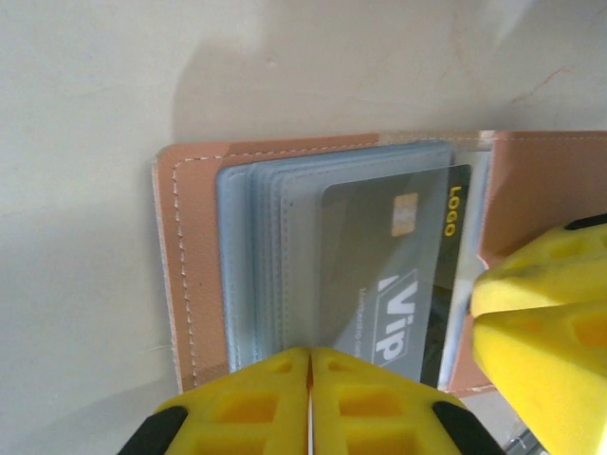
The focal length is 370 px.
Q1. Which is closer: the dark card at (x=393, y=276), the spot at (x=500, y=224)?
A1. The dark card at (x=393, y=276)

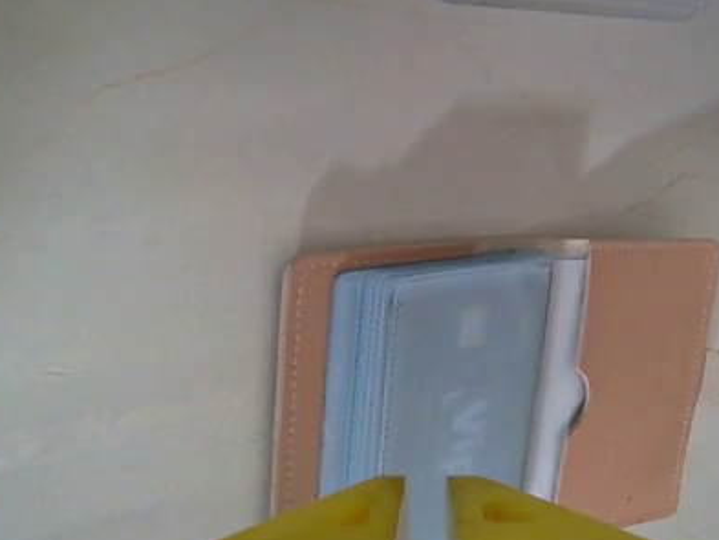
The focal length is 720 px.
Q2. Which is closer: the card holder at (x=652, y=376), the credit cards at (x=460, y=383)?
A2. The credit cards

